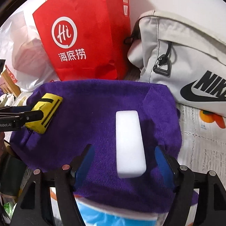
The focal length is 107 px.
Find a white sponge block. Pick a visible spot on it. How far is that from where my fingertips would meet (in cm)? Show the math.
Where the fingertips would meet: at (125, 147), depth ≈ 12.9 cm
White sponge block: at (129, 144), depth ≈ 11.4 cm
Forward = object depth − fingertip depth = 11.4 − 12.9 = -1.5 cm
Right of the fingertips ≈ 0.4 cm
Down from the fingertips ≈ -0.8 cm
Total distance = √(forward² + right² + down²) = √((-1.5)² + 0.4² + (-0.8)²) = 1.7 cm
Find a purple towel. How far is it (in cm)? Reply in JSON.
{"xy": [96, 108], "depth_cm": 21.4}
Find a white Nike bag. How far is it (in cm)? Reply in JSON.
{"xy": [201, 69], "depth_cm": 13.3}
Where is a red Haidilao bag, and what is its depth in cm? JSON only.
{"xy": [86, 43], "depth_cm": 17.0}
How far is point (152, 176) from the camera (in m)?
0.118
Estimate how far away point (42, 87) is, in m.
0.237
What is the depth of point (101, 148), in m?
0.166
